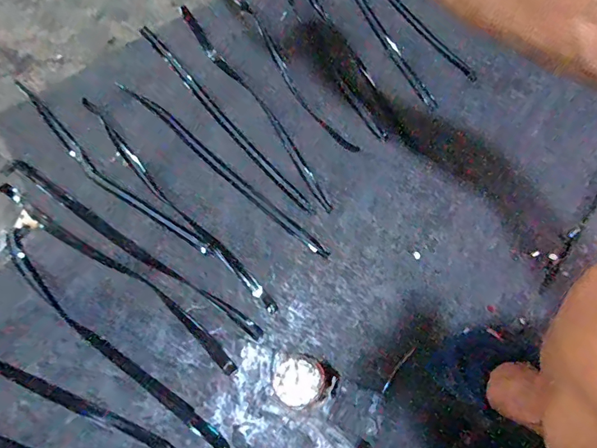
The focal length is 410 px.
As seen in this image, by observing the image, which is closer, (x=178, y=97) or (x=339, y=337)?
(x=339, y=337)

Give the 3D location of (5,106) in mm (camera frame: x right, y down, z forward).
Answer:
(-496, -201, 753)

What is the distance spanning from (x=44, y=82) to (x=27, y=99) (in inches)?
1.60

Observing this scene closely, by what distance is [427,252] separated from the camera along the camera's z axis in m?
0.61

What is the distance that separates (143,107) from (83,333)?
36.3 centimetres

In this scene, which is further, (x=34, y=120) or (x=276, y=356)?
(x=34, y=120)

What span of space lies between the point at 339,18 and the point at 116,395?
68.3 centimetres

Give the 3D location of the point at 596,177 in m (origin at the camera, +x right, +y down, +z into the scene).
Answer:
(0.460, -0.072, 0.583)

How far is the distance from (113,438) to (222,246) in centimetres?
28.3

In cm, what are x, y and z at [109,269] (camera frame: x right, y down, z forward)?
(-26.9, 6.5, 61.8)

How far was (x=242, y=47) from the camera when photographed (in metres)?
0.72

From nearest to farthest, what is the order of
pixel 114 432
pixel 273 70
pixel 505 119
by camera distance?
pixel 114 432
pixel 505 119
pixel 273 70

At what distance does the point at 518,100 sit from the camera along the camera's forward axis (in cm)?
61.6

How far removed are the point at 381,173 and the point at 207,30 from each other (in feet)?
1.33

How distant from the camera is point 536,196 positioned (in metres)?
0.61

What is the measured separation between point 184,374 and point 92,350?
0.430ft

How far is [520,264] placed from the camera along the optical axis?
0.59 metres

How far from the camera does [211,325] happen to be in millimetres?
592

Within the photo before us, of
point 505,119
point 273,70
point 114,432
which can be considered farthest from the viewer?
point 273,70

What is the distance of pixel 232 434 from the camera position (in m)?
0.54

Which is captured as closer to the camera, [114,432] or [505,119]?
[114,432]

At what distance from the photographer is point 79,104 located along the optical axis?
0.73 meters

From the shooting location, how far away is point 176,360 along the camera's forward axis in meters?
0.58
